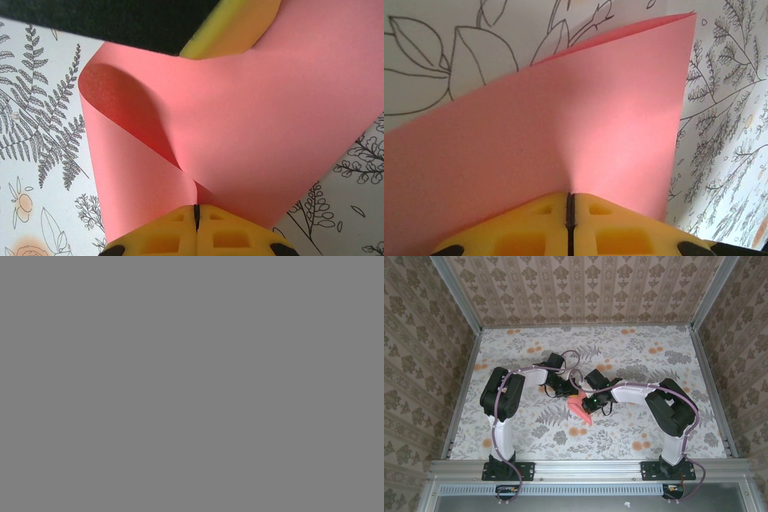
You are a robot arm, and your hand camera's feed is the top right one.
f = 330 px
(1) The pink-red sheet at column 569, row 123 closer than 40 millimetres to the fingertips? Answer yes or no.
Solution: Yes.
